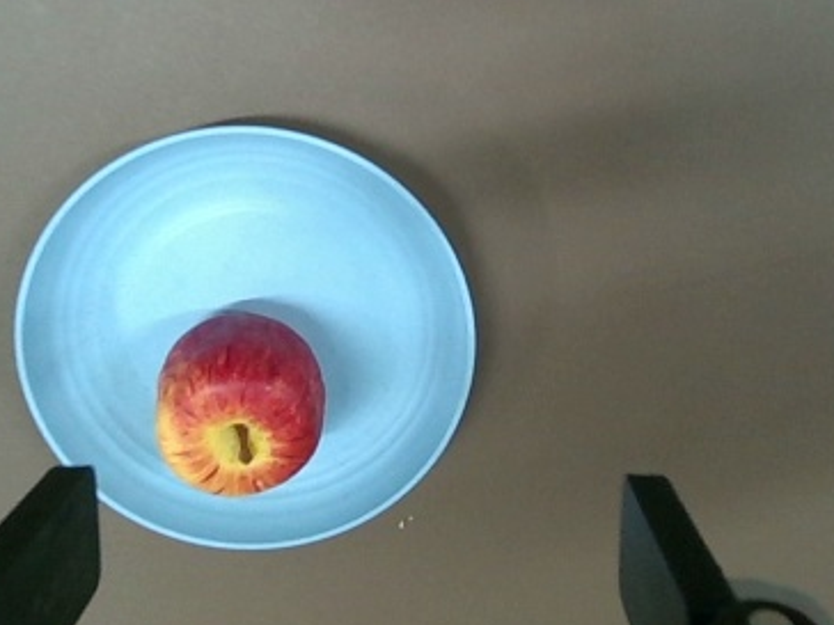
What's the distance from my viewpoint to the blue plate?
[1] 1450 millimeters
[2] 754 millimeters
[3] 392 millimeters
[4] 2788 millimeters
[3]
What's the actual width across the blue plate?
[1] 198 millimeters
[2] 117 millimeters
[1]
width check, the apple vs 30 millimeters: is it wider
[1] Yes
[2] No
[1]
